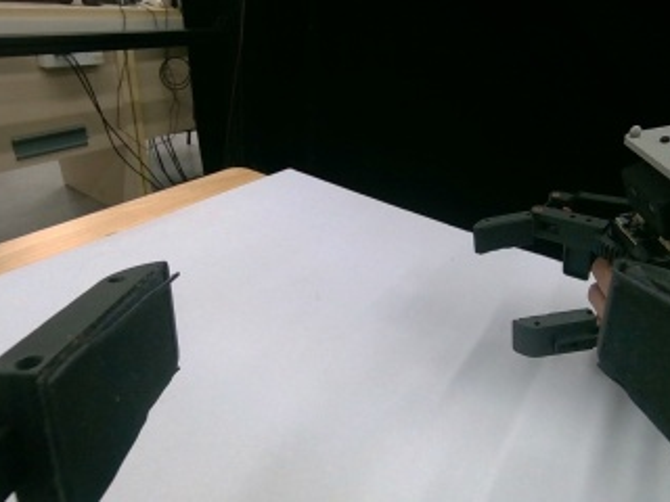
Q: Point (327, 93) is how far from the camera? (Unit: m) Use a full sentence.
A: From the lens, point (327, 93) is about 1.45 m away.
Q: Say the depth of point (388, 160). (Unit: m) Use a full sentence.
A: The depth at point (388, 160) is 1.38 m.
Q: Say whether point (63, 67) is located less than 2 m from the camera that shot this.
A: Yes.
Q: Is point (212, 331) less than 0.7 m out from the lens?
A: Yes.
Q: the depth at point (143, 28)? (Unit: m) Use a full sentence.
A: Looking through the camera, point (143, 28) is about 1.45 m away.
